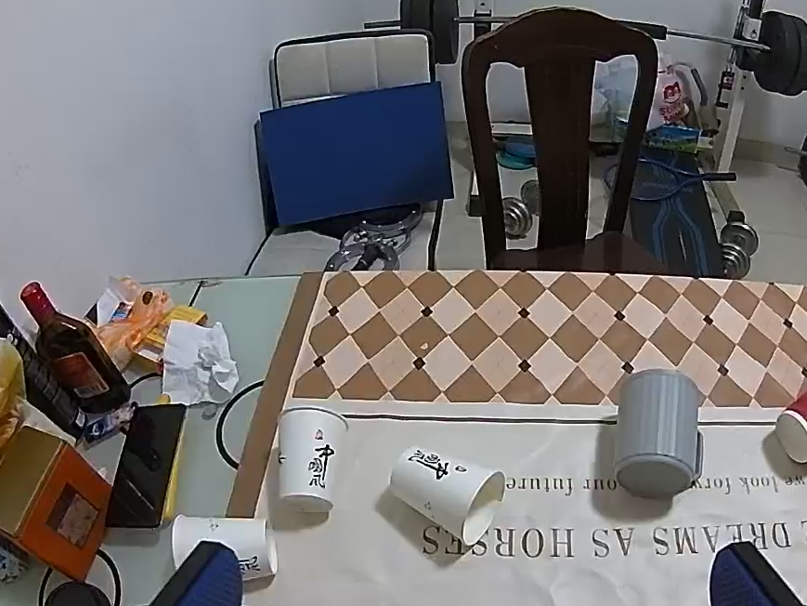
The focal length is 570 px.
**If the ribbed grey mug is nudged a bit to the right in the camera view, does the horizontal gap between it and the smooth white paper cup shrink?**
no

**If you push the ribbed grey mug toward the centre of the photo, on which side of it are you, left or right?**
right

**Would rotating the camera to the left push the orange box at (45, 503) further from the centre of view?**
no

